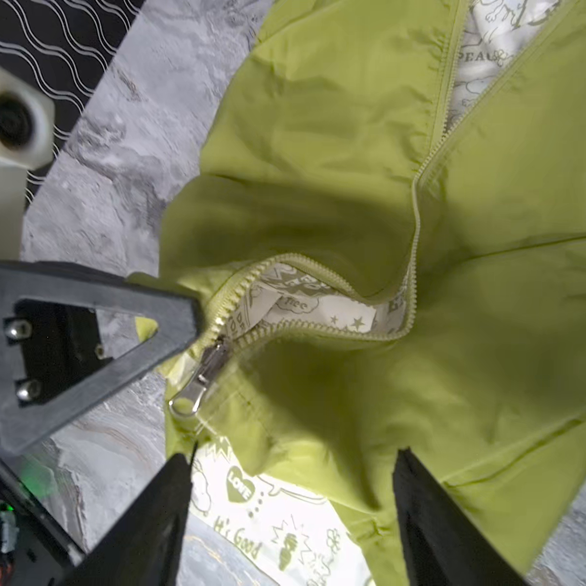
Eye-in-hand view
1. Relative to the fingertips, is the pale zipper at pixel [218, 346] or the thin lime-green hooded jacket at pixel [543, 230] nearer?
The pale zipper
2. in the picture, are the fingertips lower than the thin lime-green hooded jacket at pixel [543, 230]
Yes
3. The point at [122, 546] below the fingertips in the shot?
Yes
